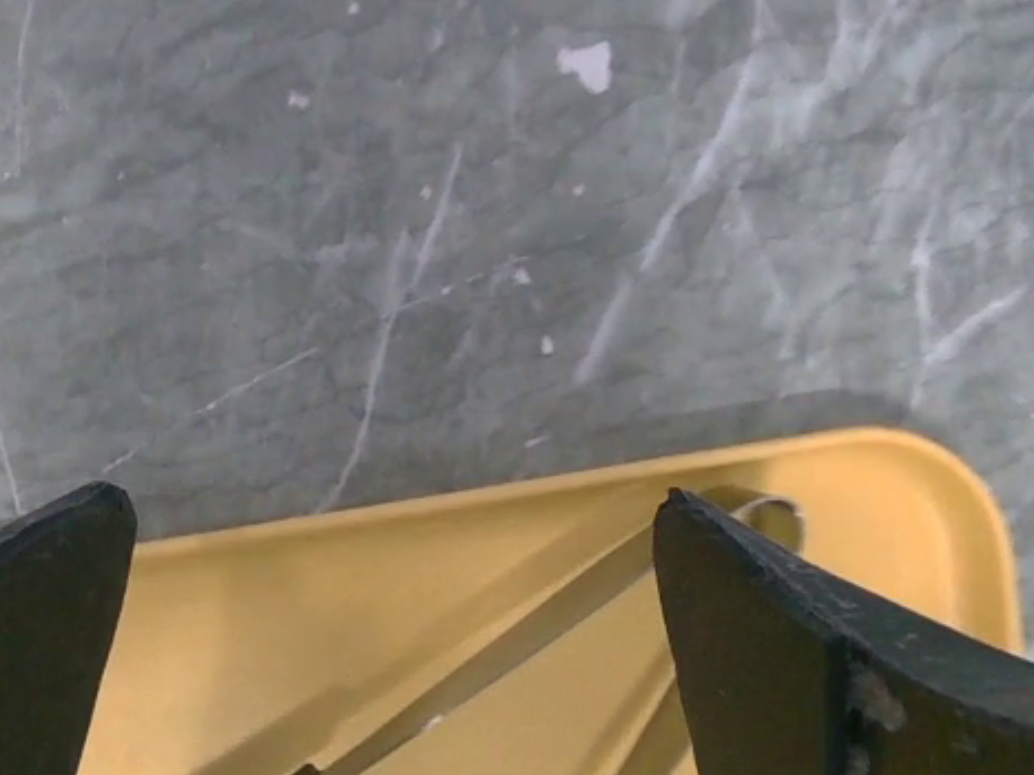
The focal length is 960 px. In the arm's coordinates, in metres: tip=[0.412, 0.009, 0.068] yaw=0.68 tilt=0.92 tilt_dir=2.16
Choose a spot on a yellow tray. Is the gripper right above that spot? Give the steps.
Yellow tray: pixel (302, 618)
Going straight down, the gripper lands at: (369, 478)
Gap right in the picture: about -0.015 m
Gap up in the picture: about -0.029 m
Picture right, in the arm's axes = (cos(yaw), sin(yaw)) = (cos(0.68), sin(0.68)) = (0.778, 0.629)
Picture up, in the arm's axes = (-sin(yaw), cos(yaw)) = (-0.629, 0.778)
Move = gap right * picture right + gap up * picture up = -0.015 * (0.778, 0.629) + (-0.029) * (-0.629, 0.778) = (0.007, -0.032) m
New position = tip + move = (0.412, 0.009) + (0.007, -0.032) = (0.419, -0.023) m
Distance to move = sqrt(0.007^2 + (-0.032)^2) = 0.033 m
Lined up (within 0.02 m)? 0.033 >= 0.02, so no
